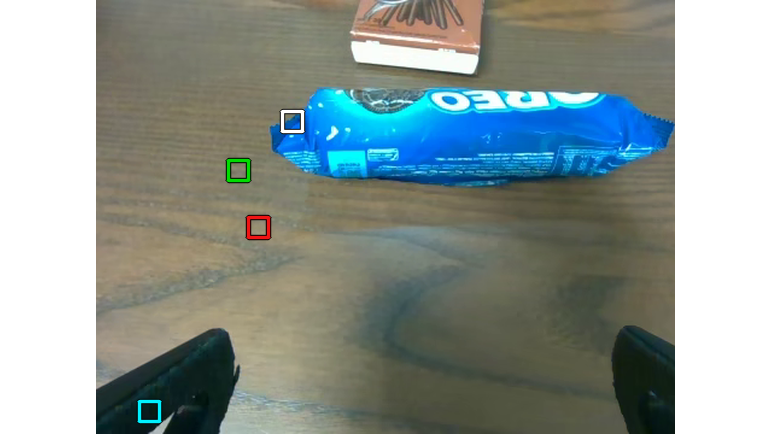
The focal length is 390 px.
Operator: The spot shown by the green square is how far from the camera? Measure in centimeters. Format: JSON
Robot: {"answer_cm": 21.1}
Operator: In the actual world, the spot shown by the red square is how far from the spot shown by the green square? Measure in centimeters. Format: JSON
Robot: {"answer_cm": 3.6}
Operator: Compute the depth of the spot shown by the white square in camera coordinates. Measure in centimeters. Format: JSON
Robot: {"answer_cm": 17.6}
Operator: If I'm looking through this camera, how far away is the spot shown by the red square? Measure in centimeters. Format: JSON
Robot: {"answer_cm": 19.7}
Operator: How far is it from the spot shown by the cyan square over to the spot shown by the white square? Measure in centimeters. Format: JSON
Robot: {"answer_cm": 12.8}
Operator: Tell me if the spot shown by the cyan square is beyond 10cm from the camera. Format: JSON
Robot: {"answer": false}
